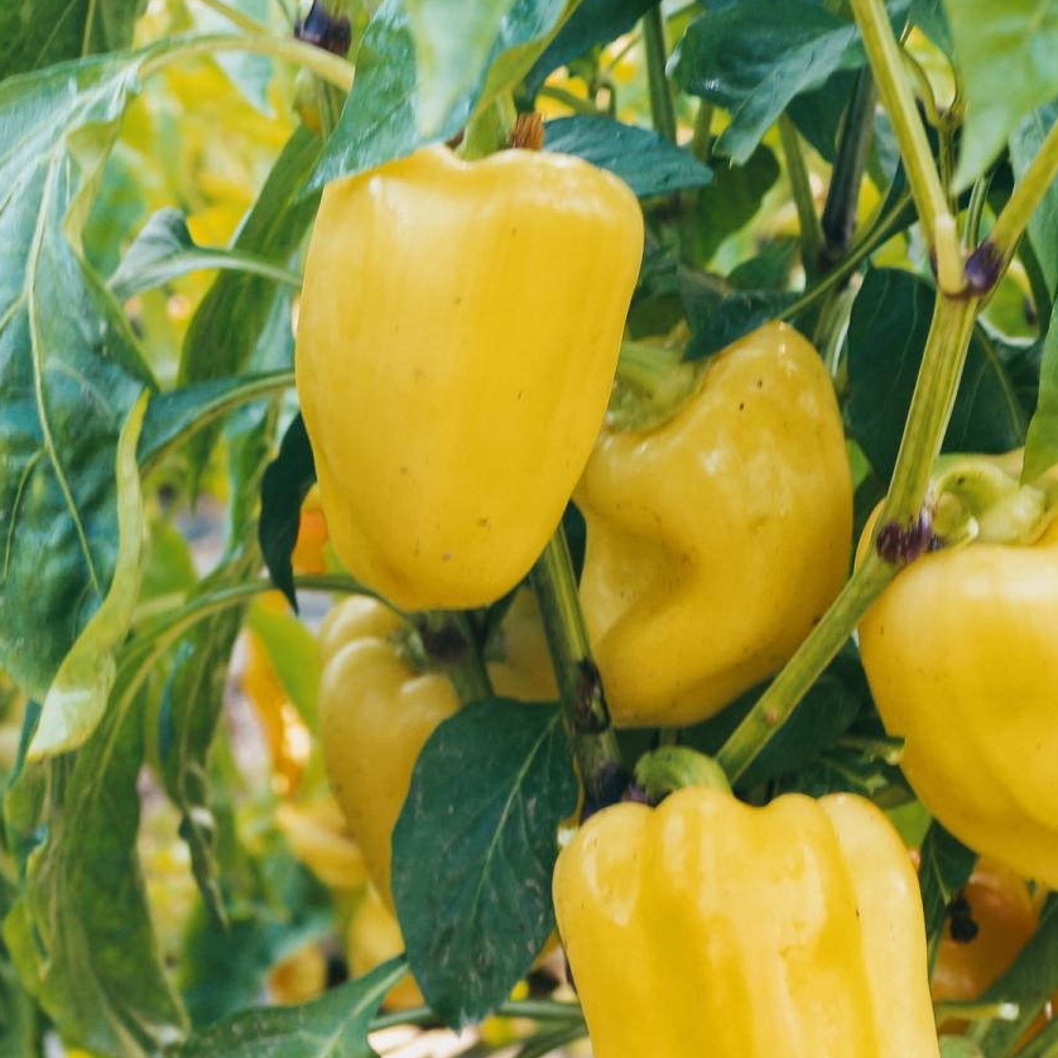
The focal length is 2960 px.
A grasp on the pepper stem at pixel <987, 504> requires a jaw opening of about 1.6 cm.
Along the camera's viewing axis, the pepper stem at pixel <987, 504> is 60.2 cm out.
